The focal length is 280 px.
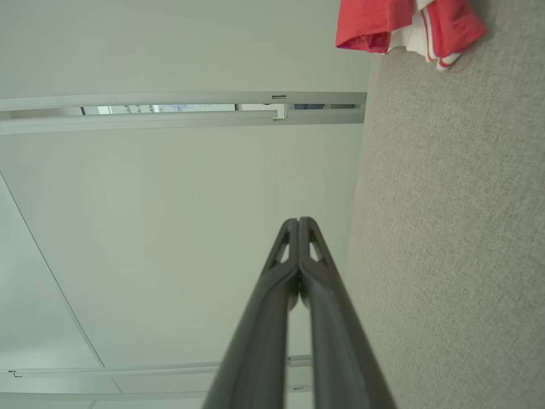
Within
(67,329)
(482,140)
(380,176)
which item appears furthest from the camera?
(67,329)

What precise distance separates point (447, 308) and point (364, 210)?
0.202 metres

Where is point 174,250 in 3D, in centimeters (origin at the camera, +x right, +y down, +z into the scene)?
(-30.0, 14.1, 87.1)

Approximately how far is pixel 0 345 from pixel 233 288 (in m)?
0.897

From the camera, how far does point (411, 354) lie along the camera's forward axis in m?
0.261

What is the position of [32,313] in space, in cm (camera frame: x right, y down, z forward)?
(-80.6, 36.6, 95.4)

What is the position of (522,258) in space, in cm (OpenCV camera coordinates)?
(13.3, 2.9, 13.8)

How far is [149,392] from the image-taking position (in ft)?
3.982

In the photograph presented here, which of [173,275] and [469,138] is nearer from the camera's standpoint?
[469,138]

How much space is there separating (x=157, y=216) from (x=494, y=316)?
79.9cm

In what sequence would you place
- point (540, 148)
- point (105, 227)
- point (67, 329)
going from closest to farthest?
point (540, 148) < point (105, 227) < point (67, 329)

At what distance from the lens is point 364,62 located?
654 millimetres

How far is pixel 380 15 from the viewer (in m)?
0.209

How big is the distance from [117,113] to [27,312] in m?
0.786

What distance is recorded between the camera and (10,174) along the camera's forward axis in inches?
28.83

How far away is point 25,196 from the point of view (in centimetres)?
76.1

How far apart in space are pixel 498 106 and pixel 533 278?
3.75 inches

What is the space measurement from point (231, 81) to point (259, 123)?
0.116 m

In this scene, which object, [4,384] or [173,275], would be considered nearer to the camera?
[173,275]

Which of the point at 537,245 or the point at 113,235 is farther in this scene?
the point at 113,235

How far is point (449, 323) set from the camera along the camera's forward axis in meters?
0.200

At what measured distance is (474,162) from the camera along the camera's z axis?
0.553 ft

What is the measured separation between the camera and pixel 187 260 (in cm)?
89.2
